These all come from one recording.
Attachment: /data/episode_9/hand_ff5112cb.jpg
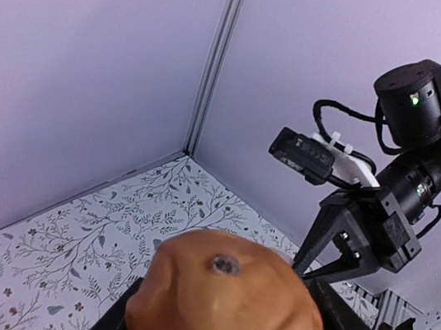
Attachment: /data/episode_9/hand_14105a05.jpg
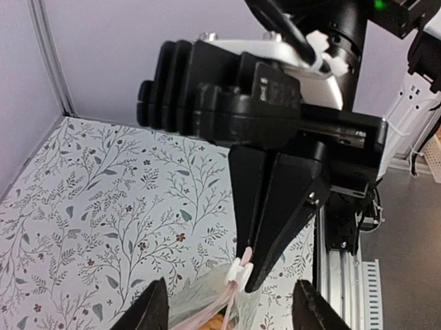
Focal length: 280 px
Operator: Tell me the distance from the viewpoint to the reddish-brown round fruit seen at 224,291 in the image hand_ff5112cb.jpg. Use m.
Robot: 0.062 meters
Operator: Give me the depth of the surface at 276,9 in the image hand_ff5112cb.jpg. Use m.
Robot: 0.583 meters
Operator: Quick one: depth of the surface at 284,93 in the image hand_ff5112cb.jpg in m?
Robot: 0.648 meters
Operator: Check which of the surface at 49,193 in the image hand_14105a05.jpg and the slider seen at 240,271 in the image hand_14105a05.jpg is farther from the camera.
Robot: the surface at 49,193 in the image hand_14105a05.jpg
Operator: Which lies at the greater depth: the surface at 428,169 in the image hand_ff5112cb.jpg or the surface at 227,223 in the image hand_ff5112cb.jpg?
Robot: the surface at 227,223 in the image hand_ff5112cb.jpg
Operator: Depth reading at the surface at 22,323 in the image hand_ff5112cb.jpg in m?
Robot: 0.349 meters
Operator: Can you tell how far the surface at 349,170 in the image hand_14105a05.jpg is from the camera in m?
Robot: 0.140 meters
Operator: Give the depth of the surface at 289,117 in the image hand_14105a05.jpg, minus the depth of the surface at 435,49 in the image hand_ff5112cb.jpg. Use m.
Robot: -0.319 meters
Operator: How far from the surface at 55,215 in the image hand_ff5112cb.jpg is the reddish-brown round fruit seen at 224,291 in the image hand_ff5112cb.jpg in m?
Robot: 0.610 meters
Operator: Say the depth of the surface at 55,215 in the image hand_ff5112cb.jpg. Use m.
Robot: 0.544 meters
